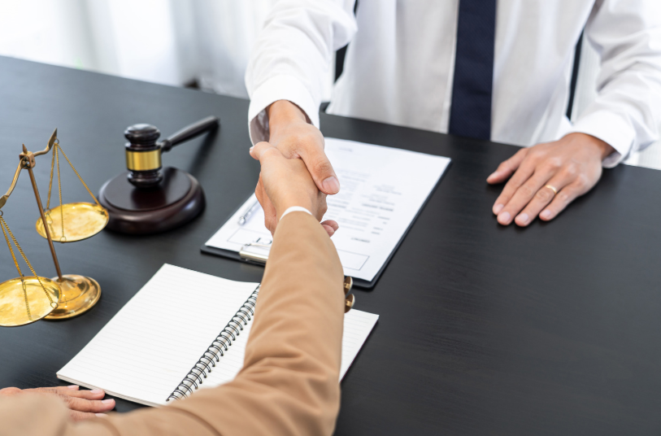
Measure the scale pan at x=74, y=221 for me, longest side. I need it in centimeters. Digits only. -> 7.0
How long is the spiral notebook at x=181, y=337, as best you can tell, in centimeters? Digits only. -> 29.6
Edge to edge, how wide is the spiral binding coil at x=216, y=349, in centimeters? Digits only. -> 1.5
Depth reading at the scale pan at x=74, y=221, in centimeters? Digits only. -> 80.9
